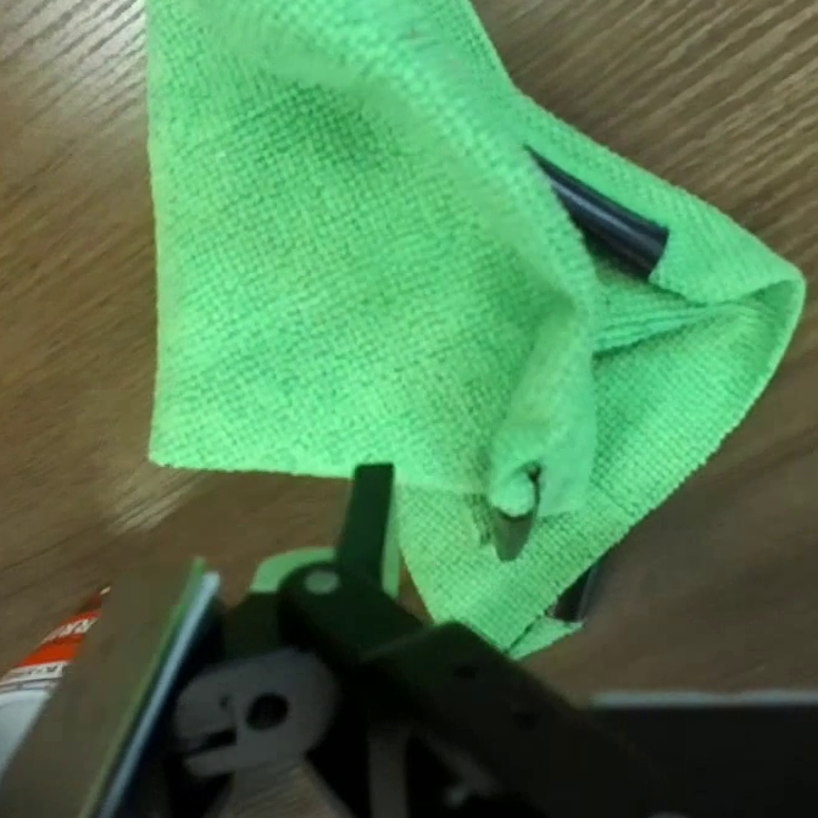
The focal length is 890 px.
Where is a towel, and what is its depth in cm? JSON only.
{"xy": [327, 255], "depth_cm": 21.3}
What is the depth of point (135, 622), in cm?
10.5
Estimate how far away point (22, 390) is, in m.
0.252
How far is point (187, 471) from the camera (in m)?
0.253
